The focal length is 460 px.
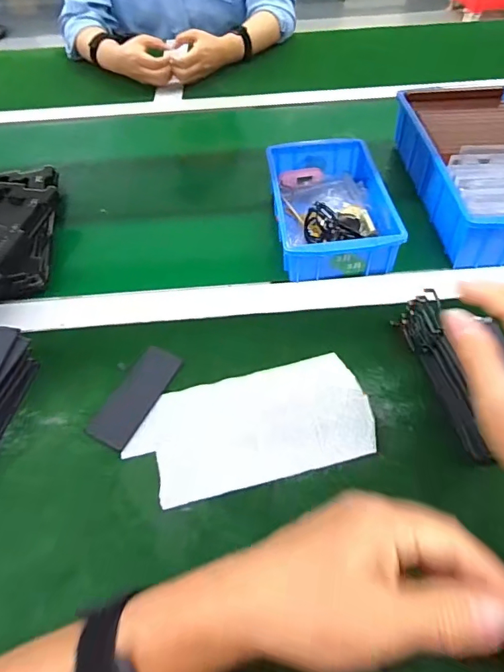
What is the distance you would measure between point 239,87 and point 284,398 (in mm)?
663

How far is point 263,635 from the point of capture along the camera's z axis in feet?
0.752

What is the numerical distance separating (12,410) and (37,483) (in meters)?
0.077

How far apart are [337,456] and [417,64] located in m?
0.894

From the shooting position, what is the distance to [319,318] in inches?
19.78

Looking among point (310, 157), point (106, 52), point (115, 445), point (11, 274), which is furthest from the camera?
point (106, 52)

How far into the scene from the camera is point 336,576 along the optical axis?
232 millimetres

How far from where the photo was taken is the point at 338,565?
0.767 feet

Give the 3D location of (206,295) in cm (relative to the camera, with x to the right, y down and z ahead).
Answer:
(-5.0, -5.4, 51.6)

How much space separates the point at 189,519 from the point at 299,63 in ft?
2.890

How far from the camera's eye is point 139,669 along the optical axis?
24.3 centimetres

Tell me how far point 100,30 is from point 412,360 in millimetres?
894

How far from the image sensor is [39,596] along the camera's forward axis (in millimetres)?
378

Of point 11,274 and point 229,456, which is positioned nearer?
point 229,456

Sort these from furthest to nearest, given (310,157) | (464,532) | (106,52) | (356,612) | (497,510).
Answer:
(106,52) → (310,157) → (497,510) → (464,532) → (356,612)

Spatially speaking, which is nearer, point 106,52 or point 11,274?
point 11,274

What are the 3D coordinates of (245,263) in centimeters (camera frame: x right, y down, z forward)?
(-1.2, -15.7, 89.9)

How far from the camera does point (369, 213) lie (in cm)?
55.4

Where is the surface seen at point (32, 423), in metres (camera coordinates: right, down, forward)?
(-0.197, 0.069, 0.449)

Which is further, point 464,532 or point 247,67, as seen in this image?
point 247,67

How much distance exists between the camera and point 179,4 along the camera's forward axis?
2.971ft

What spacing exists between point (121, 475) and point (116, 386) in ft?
0.269

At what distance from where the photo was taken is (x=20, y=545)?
0.394 metres
